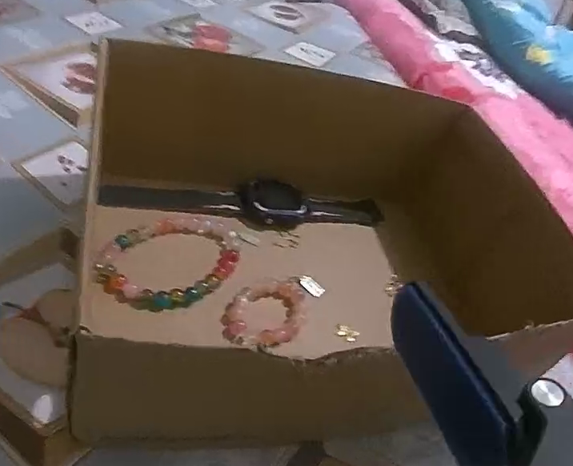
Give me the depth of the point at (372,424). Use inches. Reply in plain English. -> The camera depth at the point at (372,424) is 10.3 inches.
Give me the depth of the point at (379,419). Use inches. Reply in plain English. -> The camera depth at the point at (379,419) is 10.1 inches.
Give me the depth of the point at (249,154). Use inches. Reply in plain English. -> The camera depth at the point at (249,154) is 14.8 inches.
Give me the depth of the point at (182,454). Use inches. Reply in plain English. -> The camera depth at the point at (182,454) is 9.3 inches.
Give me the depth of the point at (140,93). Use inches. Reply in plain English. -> The camera depth at the point at (140,93) is 12.4 inches.
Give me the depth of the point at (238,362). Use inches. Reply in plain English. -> The camera depth at the point at (238,362) is 6.5 inches.
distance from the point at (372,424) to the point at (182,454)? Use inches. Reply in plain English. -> The segment joining the point at (372,424) and the point at (182,454) has a length of 4.1 inches.
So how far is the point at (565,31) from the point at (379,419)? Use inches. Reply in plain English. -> Going straight from the point at (565,31) to the point at (379,419) covers 53.9 inches.
